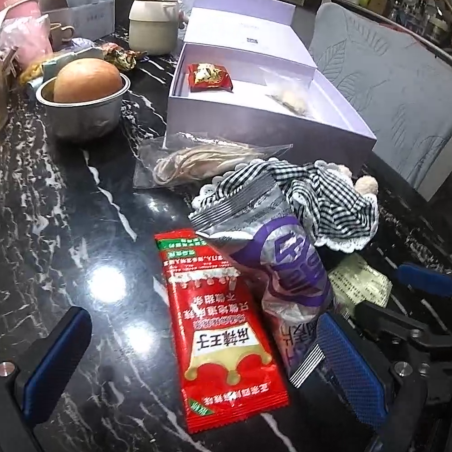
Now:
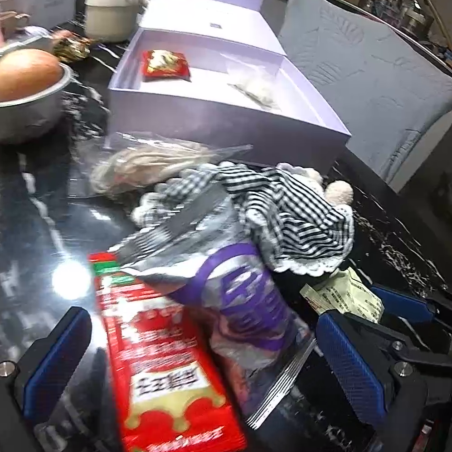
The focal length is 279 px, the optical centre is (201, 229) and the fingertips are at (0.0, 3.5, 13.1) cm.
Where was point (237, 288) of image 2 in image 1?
[287, 249]
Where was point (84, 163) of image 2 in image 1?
[144, 160]
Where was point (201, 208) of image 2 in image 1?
[255, 190]
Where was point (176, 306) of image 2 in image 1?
[231, 276]
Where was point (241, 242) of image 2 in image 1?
[288, 215]
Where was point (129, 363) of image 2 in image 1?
[191, 321]
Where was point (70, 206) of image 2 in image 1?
[133, 195]
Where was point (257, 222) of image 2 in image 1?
[301, 202]
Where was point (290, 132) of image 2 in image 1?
[323, 136]
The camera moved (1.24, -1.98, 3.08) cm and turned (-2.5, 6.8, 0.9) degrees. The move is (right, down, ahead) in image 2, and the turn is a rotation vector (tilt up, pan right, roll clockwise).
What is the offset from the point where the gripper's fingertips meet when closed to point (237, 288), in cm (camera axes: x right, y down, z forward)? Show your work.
Same point in image 1: (287, 249)
Lens distortion: small
With the camera's turn undone = (287, 249) rotated by (2.5, -6.8, -0.9) degrees = (252, 235)
Shift in y = 235 − 288 = -53 px
Pixels from centre = 235 − 229 = 6 px
Depth = (focal length × move down − pixels from centre × move ahead) / shift = (279 × (-1.98) − 6 × 3.08) / (-53) = (-552.42 − 18.48) / (-53) = -570.9 / (-53) = 10.8 cm
Right of the camera = (x − centre x) × depth / focal length = (237 − 201) × 10.8 / 279 = 1.4 cm
Down from the camera = (y − centre y) × depth / focal length = (288 − 229) × 10.8 / 279 = 2.3 cm
From the fingertips = (right, down, depth) − fingertips = (1.4, 2.3, 10.8) − (0.0, 3.5, 13.1) = (1.4, -1.2, -2.3) cm
Between the fingers? maybe
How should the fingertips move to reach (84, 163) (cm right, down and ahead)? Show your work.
Same point in image 1: (144, 160)
Lens distortion: too large to triangulate
Depth ≈ 18.2 cm
Right of the camera ≈ -8.3 cm
Down from the camera ≈ -4.6 cm
From the fingertips = (right, down, depth) − fingertips = (-8.3, -4.6, 18.2) − (0.0, 3.5, 13.1) = (-8.3, -8.1, 5.1) cm
Between the fingers? no
